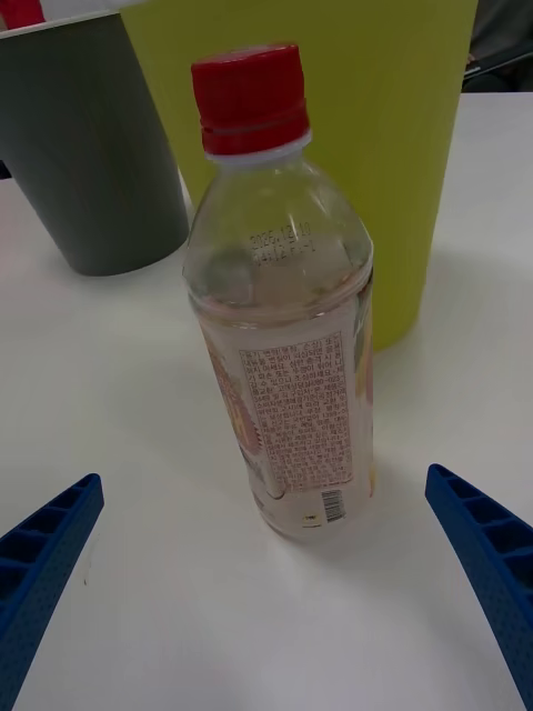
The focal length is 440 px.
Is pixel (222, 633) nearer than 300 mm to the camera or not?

Yep.

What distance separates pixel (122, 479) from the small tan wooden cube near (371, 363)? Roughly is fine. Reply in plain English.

I'd need a view that shows the small tan wooden cube, and this one doesn't.

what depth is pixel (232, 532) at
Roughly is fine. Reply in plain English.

The distance between the lens and pixel (232, 532) is 232 mm.

